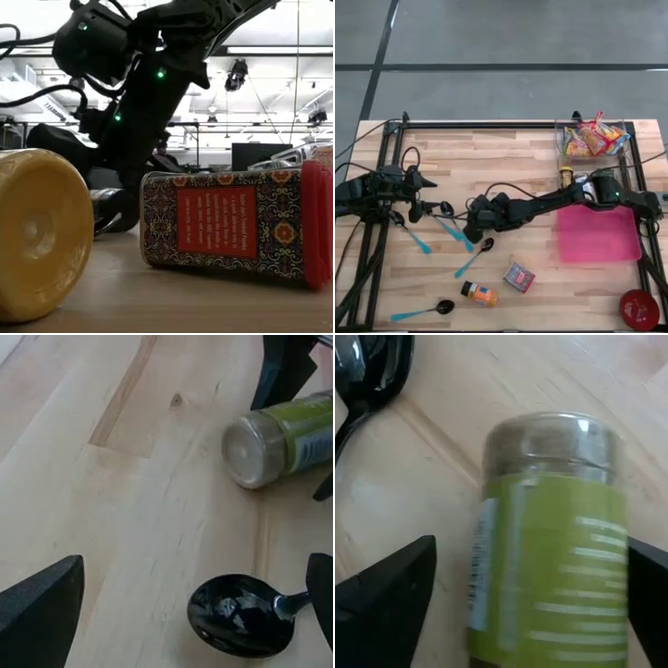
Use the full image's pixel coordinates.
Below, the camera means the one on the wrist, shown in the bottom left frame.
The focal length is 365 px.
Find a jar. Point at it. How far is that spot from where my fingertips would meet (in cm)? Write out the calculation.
Where the fingertips would meet: pixel (197, 569), depth ≈ 11.0 cm
Jar: pixel (294, 452), depth ≈ 20.8 cm
Forward = object depth - fingertip depth = 20.8 - 11.0 = 9.8 cm
Right of the fingertips ≈ 6.5 cm
Down from the fingertips ≈ -5.0 cm
Total distance = √(forward² + right² + down²) = √(9.8² + 6.5² + (-5.0)²) = 12.8 cm
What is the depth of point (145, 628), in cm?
17.4
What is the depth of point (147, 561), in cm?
19.6
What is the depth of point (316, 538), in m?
0.216
